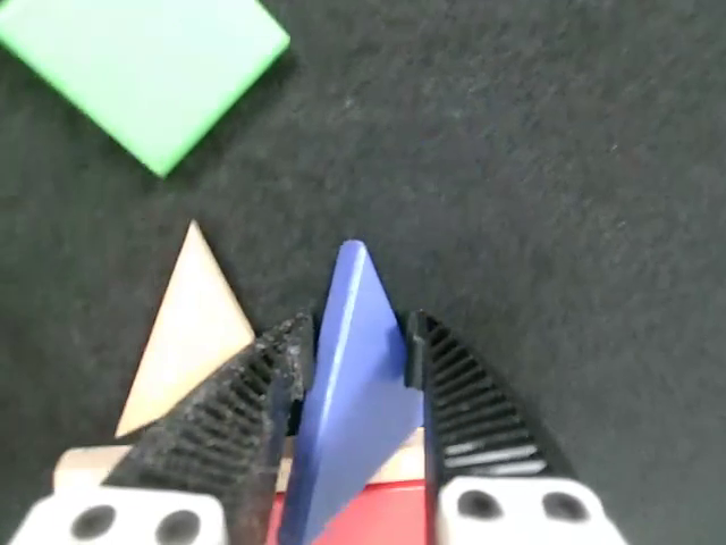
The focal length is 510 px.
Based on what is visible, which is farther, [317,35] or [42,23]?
[317,35]

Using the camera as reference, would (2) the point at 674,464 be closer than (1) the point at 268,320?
No

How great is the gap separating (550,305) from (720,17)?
0.088 meters

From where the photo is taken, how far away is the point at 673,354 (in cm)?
15.9

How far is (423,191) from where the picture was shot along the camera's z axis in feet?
0.415

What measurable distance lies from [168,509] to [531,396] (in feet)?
0.355

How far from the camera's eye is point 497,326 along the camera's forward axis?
0.142m

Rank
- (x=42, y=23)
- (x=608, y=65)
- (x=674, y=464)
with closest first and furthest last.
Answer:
1. (x=42, y=23)
2. (x=608, y=65)
3. (x=674, y=464)

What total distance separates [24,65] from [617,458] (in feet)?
0.619

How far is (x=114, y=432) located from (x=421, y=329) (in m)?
0.076

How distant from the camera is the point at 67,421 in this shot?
0.389 feet

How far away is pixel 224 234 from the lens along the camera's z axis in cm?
11.6

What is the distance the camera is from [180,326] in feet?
0.387

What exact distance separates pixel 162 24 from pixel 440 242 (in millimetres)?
78

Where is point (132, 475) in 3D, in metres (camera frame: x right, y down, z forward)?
(-0.035, 0.033, 0.082)

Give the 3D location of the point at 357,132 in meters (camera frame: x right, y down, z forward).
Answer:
(0.000, -0.030, 0.118)

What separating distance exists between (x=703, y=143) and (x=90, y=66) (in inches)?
6.00

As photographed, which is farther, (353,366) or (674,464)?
(674,464)

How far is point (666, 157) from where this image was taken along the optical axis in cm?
14.2

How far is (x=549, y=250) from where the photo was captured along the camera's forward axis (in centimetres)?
14.1

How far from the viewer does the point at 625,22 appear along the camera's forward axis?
5.05 inches

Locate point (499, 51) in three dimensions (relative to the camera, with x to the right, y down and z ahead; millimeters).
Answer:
(34, -50, 122)

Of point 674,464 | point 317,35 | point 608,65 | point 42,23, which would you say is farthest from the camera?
point 674,464
